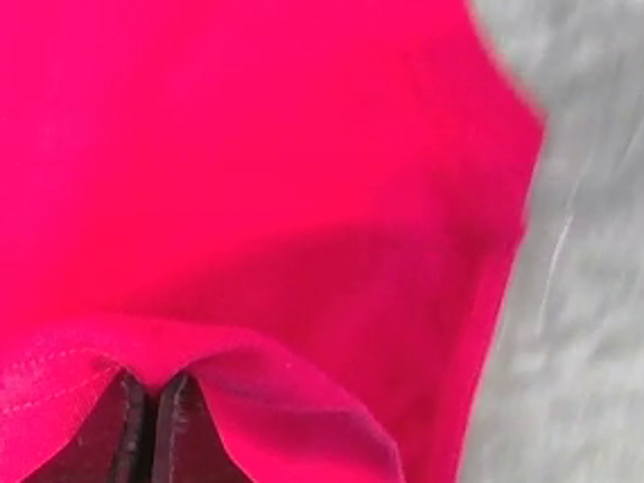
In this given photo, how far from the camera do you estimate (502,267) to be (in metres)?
0.253

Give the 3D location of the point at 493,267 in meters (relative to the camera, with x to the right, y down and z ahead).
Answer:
(0.046, 0.007, 0.252)

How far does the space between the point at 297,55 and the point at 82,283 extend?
0.269 ft

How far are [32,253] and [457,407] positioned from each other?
128 millimetres

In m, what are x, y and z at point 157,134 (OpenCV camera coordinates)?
(-0.042, -0.027, 0.226)

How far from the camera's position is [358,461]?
195mm

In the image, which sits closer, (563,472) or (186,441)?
(186,441)

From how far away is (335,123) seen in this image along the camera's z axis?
0.232 metres

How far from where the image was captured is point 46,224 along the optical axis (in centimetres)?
22.6

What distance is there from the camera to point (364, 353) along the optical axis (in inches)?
9.92

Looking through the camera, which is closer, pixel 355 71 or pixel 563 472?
pixel 355 71

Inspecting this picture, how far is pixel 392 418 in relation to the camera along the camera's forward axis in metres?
0.258

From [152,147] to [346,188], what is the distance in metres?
0.052

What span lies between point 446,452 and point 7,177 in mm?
147

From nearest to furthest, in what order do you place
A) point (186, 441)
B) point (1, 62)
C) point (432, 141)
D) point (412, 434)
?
point (186, 441) < point (1, 62) < point (432, 141) < point (412, 434)

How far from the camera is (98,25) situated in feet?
0.711

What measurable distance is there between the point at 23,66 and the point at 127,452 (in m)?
0.142

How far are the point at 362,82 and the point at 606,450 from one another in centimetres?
13.2

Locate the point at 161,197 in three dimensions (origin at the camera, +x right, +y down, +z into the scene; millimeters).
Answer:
(-42, -12, 230)

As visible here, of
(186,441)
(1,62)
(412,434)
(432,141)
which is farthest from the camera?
(412,434)

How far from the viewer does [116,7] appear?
21.6 centimetres

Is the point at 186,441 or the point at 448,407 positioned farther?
the point at 448,407

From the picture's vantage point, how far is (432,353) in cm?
25.6
